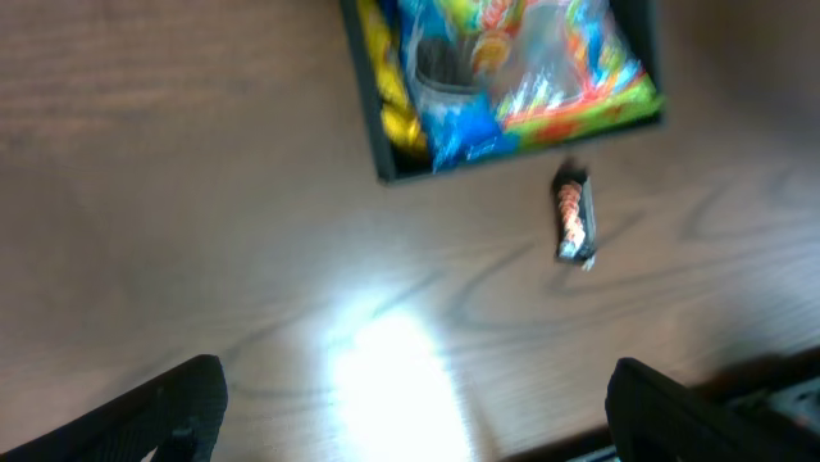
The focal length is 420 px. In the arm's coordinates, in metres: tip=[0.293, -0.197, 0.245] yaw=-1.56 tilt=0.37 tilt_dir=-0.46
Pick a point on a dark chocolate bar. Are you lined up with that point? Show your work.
Dark chocolate bar: at (570, 184)
Where the gripper would land: (357, 234)
Gap right in the image ≈ 0.174 m
Gap up in the image ≈ 0.042 m
Image right, in the arm's axes = (cos(yaw), sin(yaw)) = (cos(-1.56), sin(-1.56)) = (0.011, -1.000)
Image up, in the arm's axes = (-sin(yaw), cos(yaw)) = (1.000, 0.011)
Move = gap right × image right + gap up × image up = 0.174 × (0.011, -1.000) + 0.042 × (1.000, 0.011) = (0.044, -0.174) m
Goal = tip + move = (0.293, -0.197) + (0.044, -0.174) = (0.337, -0.371) m
Length of the move = √(0.044² + (-0.174)²) = 0.179 m
Lined up (within 0.02 m)? 0.179 ≥ 0.02, so no
